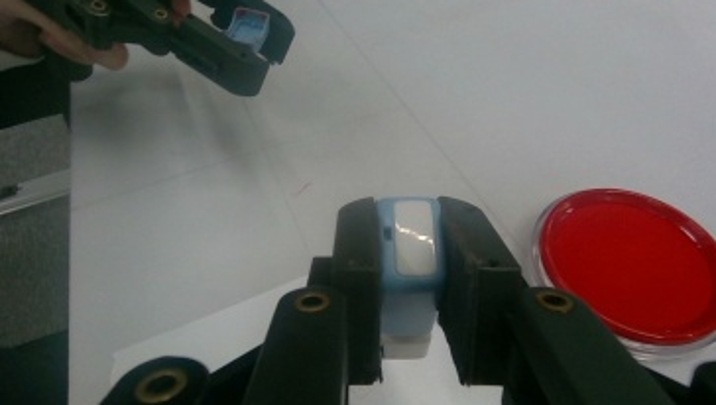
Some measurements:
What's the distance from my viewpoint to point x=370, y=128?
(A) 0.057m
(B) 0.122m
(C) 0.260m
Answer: (C) 0.260m
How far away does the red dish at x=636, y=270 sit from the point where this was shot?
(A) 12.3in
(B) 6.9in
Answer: (B) 6.9in
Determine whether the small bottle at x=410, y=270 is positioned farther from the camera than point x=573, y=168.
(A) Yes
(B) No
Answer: (B) No
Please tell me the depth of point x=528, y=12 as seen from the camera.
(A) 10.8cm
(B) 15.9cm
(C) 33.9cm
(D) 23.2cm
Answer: (C) 33.9cm
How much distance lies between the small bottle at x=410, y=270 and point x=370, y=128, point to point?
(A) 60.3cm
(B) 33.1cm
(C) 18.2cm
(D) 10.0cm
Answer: (C) 18.2cm
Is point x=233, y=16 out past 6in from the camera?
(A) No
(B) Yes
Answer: (B) Yes
